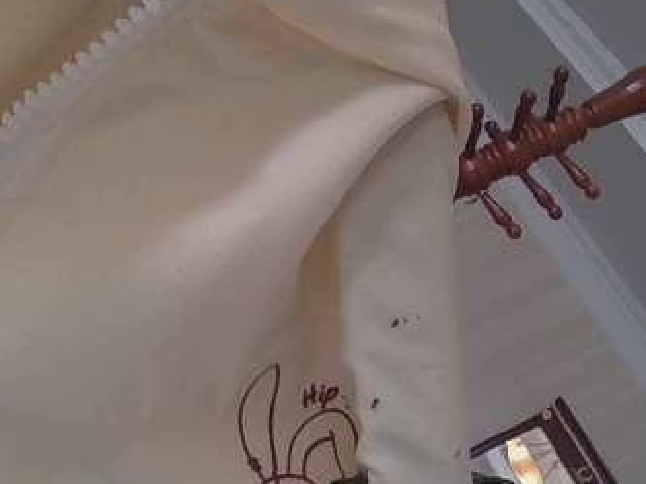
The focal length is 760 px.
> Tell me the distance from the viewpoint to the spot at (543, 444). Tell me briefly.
10.8 ft, roughly.
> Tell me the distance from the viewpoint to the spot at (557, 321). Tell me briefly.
12.0 ft, roughly.
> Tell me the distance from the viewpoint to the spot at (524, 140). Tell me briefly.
4.9 ft, roughly.
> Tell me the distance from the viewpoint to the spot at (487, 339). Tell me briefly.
12.1 ft, roughly.
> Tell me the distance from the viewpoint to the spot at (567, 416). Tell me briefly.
11.0 ft, roughly.
